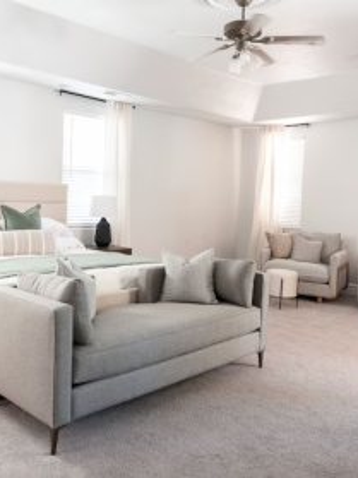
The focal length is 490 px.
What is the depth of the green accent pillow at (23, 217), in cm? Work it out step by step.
Edges: (2, 217), (41, 217)
True size ≈ 37.1 cm
Size in pixels = 41 − 2 = 39 px
Distance = focal length × true size / size in pixels = 490 × 37.1 / 39 = 466.1 cm
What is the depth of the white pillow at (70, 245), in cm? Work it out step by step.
Edges: (56, 249), (85, 247)
True size ≈ 30.4 cm
Size in pixels = √((85 − 56)² + (249 − 247)²) = 29 px
Distance = focal length × true size / size in pixels = 490 × 30.4 / 29 = 513.7 cm
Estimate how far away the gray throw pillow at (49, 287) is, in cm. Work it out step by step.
Edges: (17, 279), (74, 291)
True size ≈ 32.4 cm
Size in pixels = √((74 − 17)² + (291 − 279)²) = 58 px
Distance = focal length × true size / size in pixels = 490 × 32.4 / 58 = 273.7 cm
